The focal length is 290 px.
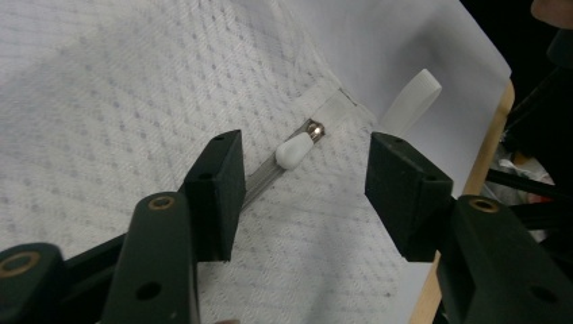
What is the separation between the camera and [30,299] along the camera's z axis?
44 millimetres

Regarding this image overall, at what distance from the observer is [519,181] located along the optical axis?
125.9 cm

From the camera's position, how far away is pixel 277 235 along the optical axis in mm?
118

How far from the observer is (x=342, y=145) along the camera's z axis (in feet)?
0.473

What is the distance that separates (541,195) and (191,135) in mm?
1581

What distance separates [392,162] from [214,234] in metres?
0.058

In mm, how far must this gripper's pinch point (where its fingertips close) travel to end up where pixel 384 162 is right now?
30

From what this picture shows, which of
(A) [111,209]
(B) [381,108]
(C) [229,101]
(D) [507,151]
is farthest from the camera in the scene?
(D) [507,151]

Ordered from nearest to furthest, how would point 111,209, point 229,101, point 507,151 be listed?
point 111,209, point 229,101, point 507,151

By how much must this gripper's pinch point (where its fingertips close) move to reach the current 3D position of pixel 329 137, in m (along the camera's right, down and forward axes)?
(0.016, -0.008, 0.034)

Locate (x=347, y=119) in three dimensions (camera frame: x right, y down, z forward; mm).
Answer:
(31, -22, 149)

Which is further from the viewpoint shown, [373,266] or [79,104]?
[373,266]

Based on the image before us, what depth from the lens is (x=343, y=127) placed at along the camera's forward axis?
0.147 meters

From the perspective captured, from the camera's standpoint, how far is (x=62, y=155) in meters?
0.092

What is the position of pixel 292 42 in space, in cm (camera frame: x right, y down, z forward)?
(0.3, -6.0, 14.7)

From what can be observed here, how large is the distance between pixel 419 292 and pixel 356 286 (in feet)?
0.134

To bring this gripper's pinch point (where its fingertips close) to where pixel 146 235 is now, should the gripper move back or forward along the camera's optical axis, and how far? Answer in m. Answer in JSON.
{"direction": "back", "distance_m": 0.051}

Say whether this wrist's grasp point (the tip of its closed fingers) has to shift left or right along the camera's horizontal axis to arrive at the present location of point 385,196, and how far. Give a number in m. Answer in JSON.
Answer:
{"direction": "right", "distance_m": 0.028}

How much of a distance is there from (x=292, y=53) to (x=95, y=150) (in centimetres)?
9.6

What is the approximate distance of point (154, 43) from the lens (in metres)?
0.115

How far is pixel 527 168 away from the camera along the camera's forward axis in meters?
1.448

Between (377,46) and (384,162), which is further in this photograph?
(377,46)

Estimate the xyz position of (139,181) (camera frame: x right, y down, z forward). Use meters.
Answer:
(-0.051, 0.007, 0.101)

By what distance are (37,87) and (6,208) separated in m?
0.039

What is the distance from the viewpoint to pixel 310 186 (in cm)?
13.1

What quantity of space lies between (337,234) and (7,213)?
115 mm

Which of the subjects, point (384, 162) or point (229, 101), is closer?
point (384, 162)
